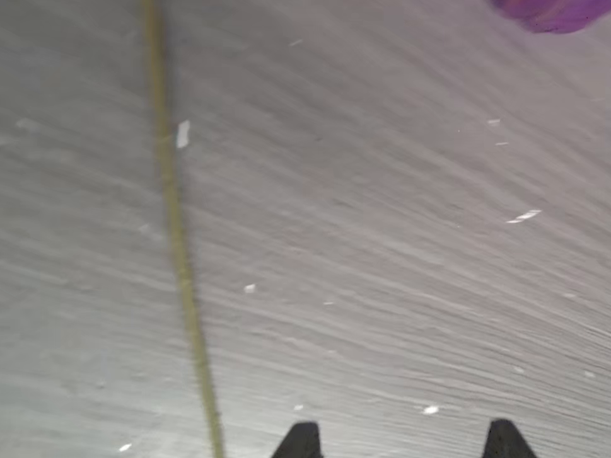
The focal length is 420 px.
Depth of the spot at <282, 286> from the viewer? (in centimetres) No need to be exact.
Answer: The distance from the camera to the spot at <282, 286> is 20 cm.
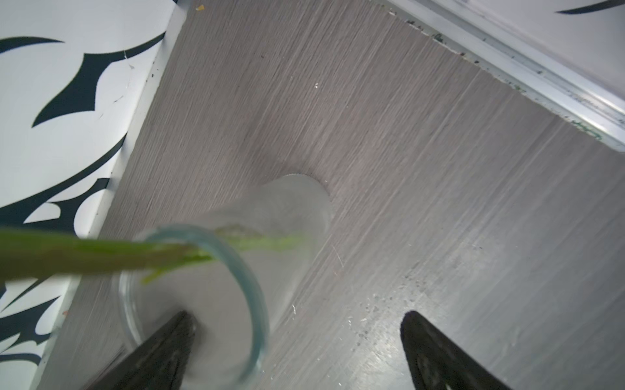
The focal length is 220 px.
Depth of the spot at <52, 286> from the viewer? (in centimetres) No need to be exact.
Answer: The distance from the camera to the spot at <52, 286> is 36 cm.
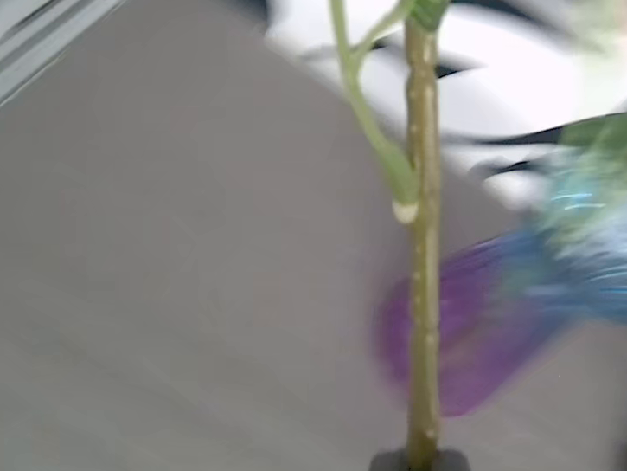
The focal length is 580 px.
Depth of the spot at <399, 459> from the viewer? (in centimetres) No need to be exact.
Answer: The distance from the camera to the spot at <399, 459> is 9 cm.
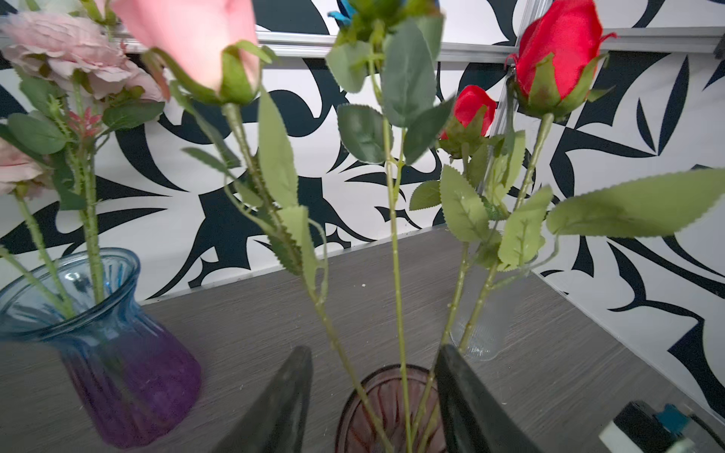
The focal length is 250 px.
Depth of the spot at <76, 122> from the viewer? (in centimetres) No need to be exact.
Answer: The distance from the camera to the spot at <76, 122> is 24 cm.
